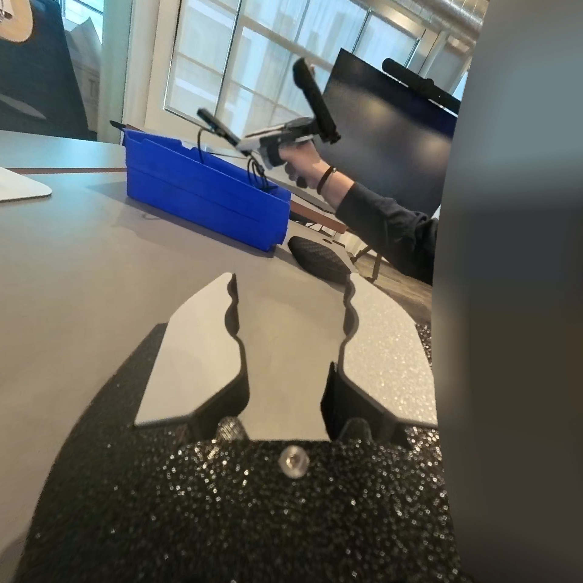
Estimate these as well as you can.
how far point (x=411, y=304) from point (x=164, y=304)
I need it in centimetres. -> Looks like 335 centimeters.
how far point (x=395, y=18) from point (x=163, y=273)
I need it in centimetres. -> Looks like 462 centimeters.
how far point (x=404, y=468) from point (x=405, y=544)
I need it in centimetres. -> Looks like 1 centimeter.
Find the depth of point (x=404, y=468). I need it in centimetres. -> 5 centimeters or so.
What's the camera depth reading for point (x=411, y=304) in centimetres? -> Roughly 315 centimeters from the viewpoint.
